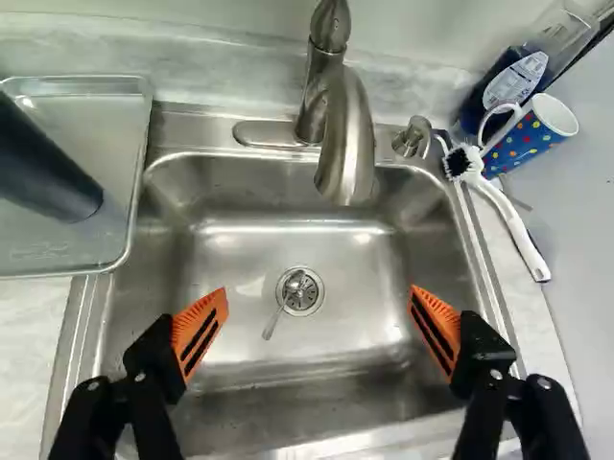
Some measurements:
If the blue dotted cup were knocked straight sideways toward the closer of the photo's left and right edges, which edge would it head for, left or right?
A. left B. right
B

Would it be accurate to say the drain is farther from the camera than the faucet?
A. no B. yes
B

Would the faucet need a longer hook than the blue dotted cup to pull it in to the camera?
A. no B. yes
A

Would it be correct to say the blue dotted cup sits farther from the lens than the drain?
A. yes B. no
B

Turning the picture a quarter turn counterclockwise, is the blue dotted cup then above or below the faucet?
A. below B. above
B

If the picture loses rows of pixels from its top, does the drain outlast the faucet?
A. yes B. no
A

